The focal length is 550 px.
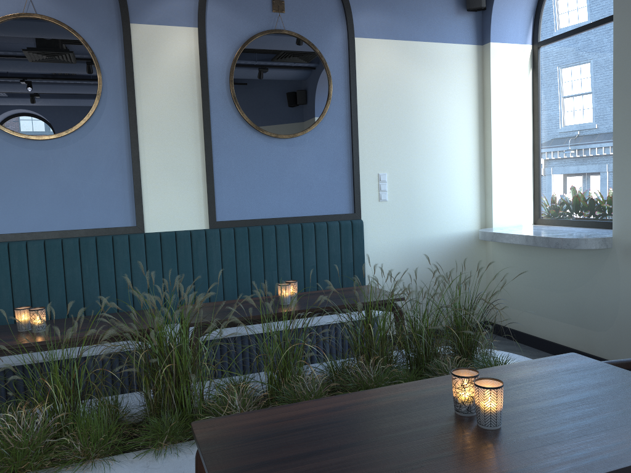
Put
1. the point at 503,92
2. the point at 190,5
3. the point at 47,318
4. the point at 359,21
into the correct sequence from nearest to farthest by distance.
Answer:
the point at 47,318, the point at 190,5, the point at 359,21, the point at 503,92

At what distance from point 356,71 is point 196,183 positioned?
65.1 inches

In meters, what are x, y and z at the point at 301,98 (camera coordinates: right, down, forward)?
(-0.11, -1.13, 4.45)

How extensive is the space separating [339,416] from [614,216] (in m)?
3.09

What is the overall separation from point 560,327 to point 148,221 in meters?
3.33

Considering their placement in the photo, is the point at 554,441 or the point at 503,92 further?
the point at 503,92

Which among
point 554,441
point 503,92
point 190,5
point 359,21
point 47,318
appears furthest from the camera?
point 503,92

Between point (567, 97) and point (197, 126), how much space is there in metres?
3.19

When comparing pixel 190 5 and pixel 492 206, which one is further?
pixel 492 206

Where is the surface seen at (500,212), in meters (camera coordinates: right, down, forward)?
(1.72, -0.22, 5.09)

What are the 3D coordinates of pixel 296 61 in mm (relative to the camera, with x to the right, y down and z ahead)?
(-152, -1411, 4414)

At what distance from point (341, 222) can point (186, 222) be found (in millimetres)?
1269

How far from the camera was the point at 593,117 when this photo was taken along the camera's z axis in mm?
4540

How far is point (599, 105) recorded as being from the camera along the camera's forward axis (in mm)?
4476

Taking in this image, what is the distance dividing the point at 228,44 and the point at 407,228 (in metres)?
2.15

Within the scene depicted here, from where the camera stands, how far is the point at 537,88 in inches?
200

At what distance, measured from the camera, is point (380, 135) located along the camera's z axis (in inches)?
186

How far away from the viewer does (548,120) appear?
500 centimetres

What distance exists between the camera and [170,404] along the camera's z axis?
7.21ft

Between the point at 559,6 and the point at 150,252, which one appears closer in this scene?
the point at 150,252

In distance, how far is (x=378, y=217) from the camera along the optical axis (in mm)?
4774

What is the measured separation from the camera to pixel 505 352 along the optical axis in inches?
119

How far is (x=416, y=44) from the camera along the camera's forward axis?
479 centimetres
